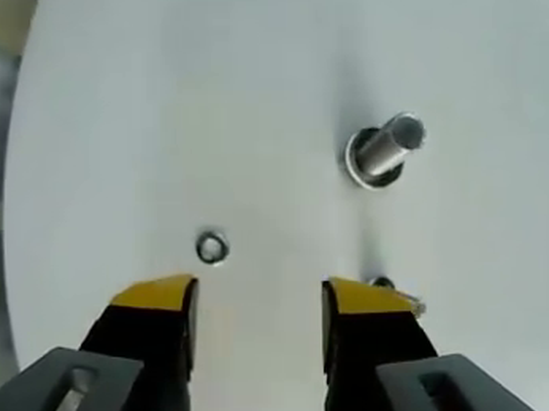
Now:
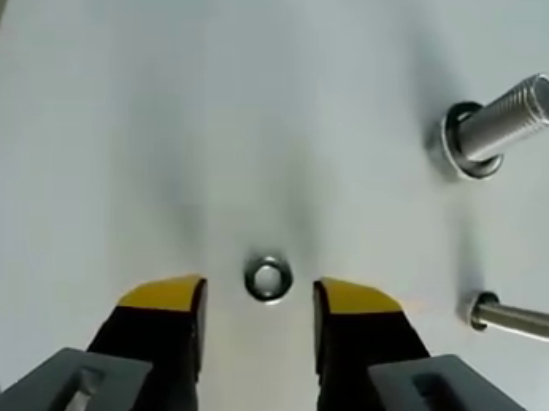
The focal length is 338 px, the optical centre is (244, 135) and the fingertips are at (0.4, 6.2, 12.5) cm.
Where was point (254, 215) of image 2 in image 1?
[202, 210]
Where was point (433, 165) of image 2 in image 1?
[342, 176]
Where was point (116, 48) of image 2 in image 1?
[116, 76]
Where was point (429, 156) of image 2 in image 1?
[339, 168]
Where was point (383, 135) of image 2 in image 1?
[303, 151]
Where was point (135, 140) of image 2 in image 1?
[125, 150]
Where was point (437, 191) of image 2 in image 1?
[343, 197]
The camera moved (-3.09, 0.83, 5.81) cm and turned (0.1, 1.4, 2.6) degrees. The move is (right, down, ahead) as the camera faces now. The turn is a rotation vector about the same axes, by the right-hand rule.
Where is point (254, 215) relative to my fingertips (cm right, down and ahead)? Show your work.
Match in image 1: (202, 210)
Lens distortion: small
Without the rotation = (202, 210) rotated by (-0.1, -1.4, -2.6) degrees = (197, 213)
Shift in x = 197 - 254 = -57 px
Pixels from centre = 197 - 244 = -47 px
Depth = (focal length * move right - pixels from centre * move ahead) / shift = (338 * (-3.09) - (-47) * 5.81) / (-57) = (-1044.42 - (-273.07)) / (-57) = -771.35 / (-57) = 13.5 cm
Right of the camera = (x - centre x) * depth / focal length = (254 - 244) * 13.5 / 338 = 0.4 cm
Down from the camera = (y - centre y) * depth / focal length = (215 - 135) * 13.5 / 338 = 3.2 cm
Offset = (right, down, depth) - fingertips = (0.4, 3.2, 13.5) - (0.4, 6.2, 12.5) = (0.0, -3.0, 1.0) cm
Between the fingers? no
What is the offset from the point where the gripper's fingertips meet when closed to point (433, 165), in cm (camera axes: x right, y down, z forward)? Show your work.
Match in image 1: (342, 176)
Lens distortion: too large to triangulate
Depth ~ 13.5 cm
Right of the camera ~ 8.6 cm
Down from the camera ~ 1.4 cm
Offset = (right, down, depth) - fingertips = (8.6, 1.4, 13.5) - (0.4, 6.2, 12.5) = (8.2, -4.8, 1.0) cm
Between the fingers? no
